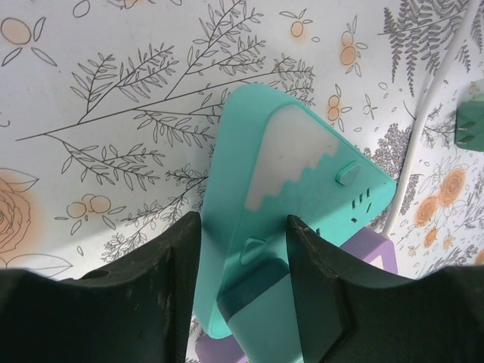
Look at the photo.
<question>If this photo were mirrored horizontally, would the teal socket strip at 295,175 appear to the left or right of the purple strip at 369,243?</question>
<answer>right</answer>
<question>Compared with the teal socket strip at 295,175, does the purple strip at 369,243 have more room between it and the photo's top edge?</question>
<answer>yes</answer>
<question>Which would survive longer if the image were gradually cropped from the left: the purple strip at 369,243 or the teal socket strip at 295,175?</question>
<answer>the purple strip</answer>
